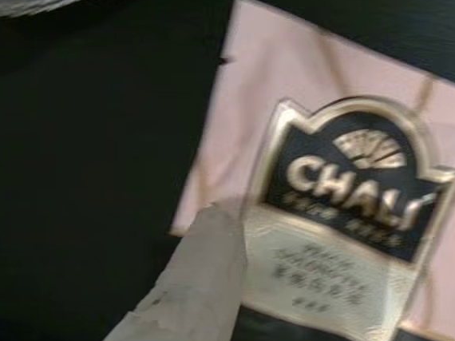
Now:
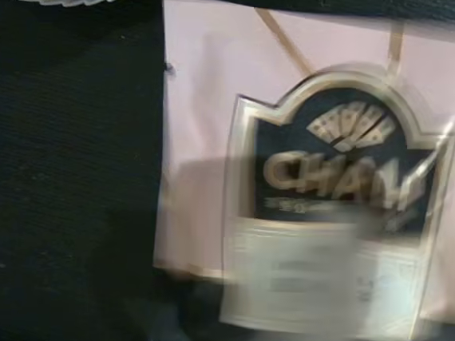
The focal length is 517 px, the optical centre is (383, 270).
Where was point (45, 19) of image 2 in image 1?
[11, 27]
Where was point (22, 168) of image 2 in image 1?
out of view
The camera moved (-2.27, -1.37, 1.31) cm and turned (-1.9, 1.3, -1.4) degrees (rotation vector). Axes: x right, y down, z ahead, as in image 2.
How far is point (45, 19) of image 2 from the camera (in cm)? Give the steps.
Same point in image 1: (11, 27)
Lens distortion: too large to triangulate
Depth: about 12.3 cm
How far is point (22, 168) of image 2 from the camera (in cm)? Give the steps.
Same point in image 1: out of view, so can't triangulate
Depth: about 13.5 cm
